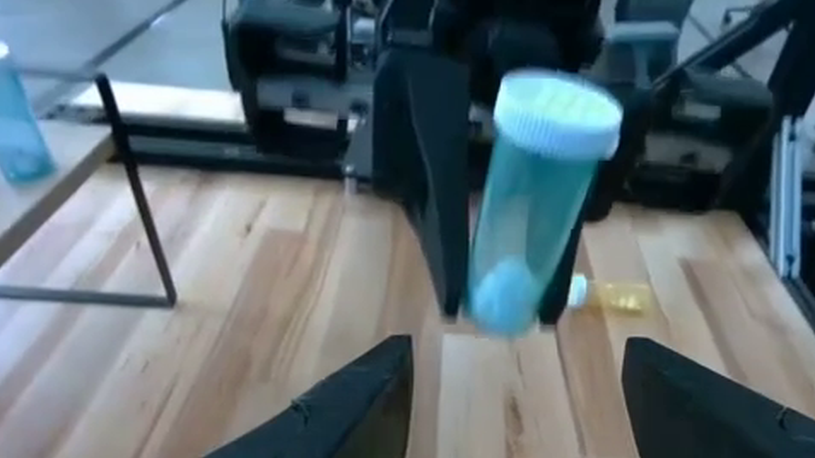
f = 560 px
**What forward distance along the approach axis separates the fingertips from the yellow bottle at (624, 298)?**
32.9 centimeters ahead.

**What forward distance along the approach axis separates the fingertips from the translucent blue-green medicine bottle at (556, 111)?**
2.5 centimeters ahead.

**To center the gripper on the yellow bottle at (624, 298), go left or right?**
Going by the photo, right.

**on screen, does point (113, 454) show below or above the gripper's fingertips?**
Point (113, 454) appears below the gripper's fingertips in the image.

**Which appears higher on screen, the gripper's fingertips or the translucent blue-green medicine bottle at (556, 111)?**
In the shot, the translucent blue-green medicine bottle at (556, 111) appears higher than the gripper's fingertips.

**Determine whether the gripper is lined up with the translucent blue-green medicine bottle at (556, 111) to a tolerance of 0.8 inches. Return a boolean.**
False

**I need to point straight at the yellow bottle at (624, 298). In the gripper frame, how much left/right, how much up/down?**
It's 11.0 centimeters to the right and 12.6 centimeters down in the gripper's frame.

